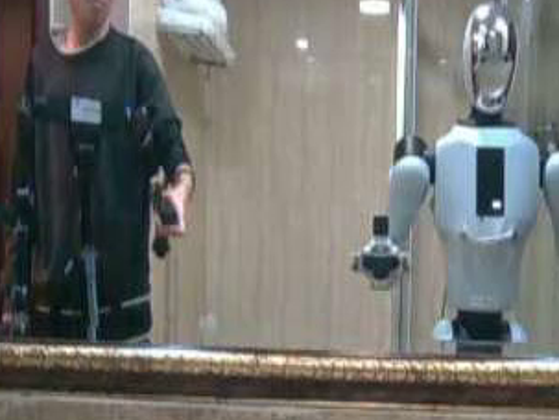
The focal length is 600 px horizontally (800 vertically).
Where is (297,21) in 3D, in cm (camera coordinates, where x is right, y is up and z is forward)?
(10.2, 66.1, 285.7)

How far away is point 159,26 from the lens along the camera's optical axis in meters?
2.483

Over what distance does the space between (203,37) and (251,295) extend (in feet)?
2.934

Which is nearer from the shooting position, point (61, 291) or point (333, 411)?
point (333, 411)

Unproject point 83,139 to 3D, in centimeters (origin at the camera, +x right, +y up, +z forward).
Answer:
(-44.8, 12.3, 150.0)

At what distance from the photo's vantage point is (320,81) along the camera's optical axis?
9.282ft

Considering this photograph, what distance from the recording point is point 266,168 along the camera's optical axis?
2.863m

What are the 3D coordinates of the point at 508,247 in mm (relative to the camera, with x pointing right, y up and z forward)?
(417, -49, 1040)

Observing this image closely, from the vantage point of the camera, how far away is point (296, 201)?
283.3 cm

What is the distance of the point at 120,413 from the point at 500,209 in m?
0.724

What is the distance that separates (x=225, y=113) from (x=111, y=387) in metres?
2.346

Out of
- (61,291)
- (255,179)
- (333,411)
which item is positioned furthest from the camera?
(255,179)

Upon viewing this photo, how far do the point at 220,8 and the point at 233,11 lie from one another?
28.3 centimetres

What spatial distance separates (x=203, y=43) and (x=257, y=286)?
850mm

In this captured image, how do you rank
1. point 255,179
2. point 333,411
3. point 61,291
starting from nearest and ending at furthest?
point 333,411 < point 61,291 < point 255,179

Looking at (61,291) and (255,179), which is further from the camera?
(255,179)

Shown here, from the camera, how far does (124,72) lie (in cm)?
157.0

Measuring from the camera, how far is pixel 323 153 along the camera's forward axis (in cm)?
281.6

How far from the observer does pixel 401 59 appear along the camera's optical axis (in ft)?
9.030

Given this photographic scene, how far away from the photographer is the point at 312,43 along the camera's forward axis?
284.2 cm

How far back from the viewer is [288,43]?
9.388ft

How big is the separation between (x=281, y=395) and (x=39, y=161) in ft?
3.743
